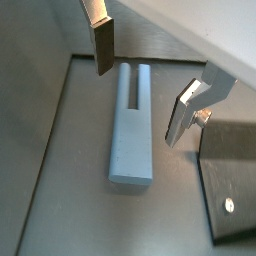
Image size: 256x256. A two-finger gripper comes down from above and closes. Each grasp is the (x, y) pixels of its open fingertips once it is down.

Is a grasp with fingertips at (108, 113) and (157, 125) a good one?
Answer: Yes

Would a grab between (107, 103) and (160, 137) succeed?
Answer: Yes

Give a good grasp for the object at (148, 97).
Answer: [[108, 116], [156, 120]]

